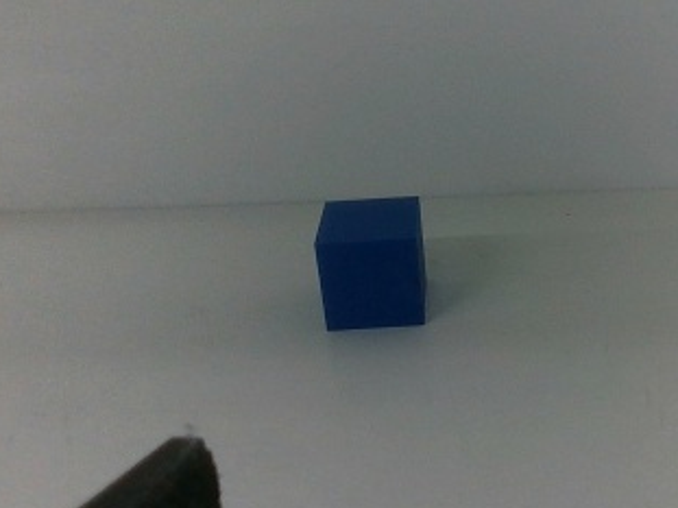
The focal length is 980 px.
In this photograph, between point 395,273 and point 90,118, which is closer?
point 395,273

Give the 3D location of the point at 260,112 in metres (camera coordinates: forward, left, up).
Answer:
(0.660, 0.051, 0.093)

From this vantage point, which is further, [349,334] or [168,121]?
[168,121]

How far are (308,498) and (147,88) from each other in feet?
1.16

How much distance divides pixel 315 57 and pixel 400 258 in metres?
0.20

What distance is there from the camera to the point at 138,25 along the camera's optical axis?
0.65 m

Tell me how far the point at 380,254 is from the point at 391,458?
0.366ft

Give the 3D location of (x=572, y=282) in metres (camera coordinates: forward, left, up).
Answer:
(0.537, -0.129, -0.016)

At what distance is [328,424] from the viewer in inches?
17.46

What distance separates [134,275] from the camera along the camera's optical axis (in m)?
0.59

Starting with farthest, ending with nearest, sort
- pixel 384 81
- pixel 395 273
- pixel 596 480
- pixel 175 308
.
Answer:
pixel 384 81 → pixel 175 308 → pixel 395 273 → pixel 596 480

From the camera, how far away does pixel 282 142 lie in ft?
2.19

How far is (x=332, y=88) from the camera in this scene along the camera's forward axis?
0.65 metres

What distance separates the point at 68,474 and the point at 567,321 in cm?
24.6

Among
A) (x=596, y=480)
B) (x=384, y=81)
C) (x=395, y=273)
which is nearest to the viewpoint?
(x=596, y=480)

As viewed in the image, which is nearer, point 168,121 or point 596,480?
point 596,480

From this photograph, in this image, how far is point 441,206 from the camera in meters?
0.64

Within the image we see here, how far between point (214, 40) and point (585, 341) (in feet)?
1.03

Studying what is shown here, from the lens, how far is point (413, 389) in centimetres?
46.1

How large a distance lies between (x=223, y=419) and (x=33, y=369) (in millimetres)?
111

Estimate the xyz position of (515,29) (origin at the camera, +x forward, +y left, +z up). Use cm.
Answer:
(60.9, -11.0, 14.1)

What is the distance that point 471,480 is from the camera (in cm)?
40.0

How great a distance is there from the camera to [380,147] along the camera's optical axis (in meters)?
0.66
